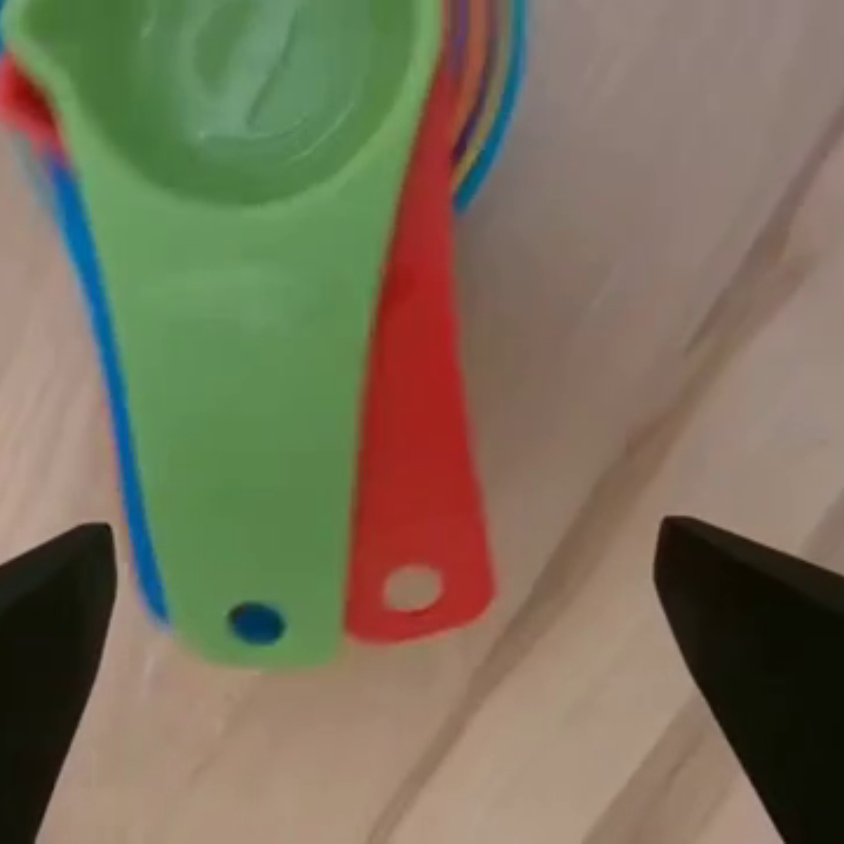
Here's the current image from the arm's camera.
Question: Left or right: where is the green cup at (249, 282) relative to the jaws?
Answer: left

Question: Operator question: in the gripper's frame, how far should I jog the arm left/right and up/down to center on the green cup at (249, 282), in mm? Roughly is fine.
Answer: 21 to the left and 38 up

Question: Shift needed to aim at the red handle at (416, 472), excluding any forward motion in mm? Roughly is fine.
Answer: 5 to the right and 9 up

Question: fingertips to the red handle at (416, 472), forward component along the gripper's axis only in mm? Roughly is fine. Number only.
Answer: 13

